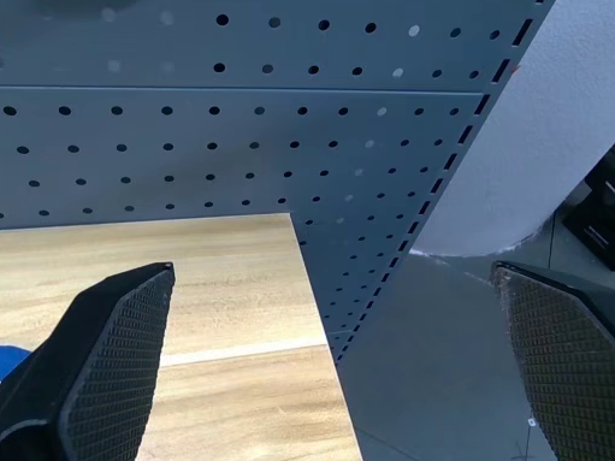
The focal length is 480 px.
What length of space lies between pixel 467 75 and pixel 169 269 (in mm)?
254

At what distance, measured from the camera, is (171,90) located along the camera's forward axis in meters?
0.244

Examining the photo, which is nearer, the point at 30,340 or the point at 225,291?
the point at 30,340

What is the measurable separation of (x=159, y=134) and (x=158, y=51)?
53 mm

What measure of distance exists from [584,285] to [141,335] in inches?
3.04

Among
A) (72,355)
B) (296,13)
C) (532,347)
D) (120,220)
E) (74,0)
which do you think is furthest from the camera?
(120,220)

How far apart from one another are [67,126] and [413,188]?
254 millimetres

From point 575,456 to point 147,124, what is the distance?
0.242 metres

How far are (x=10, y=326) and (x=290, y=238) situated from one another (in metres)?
0.179

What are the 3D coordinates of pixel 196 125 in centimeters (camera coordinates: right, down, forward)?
(-6.3, -6.0, 26.7)

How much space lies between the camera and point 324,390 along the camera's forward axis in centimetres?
25.4

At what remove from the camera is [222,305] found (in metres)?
0.280

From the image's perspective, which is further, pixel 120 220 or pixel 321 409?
pixel 120 220

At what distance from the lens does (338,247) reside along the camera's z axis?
0.433 m

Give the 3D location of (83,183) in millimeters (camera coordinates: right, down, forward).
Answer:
(-136, -29, 280)

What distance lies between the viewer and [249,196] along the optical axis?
32.9cm

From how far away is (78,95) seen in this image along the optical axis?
23.2cm

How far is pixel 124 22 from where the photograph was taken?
0.208 metres

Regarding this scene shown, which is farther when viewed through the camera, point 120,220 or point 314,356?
point 120,220

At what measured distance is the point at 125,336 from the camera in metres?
0.075

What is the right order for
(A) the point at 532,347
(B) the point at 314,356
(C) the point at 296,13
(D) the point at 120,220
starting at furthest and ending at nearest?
(D) the point at 120,220, (B) the point at 314,356, (C) the point at 296,13, (A) the point at 532,347

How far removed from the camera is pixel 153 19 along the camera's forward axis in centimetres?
21.1

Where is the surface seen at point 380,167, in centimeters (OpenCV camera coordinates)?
(5.3, -4.6, 34.9)
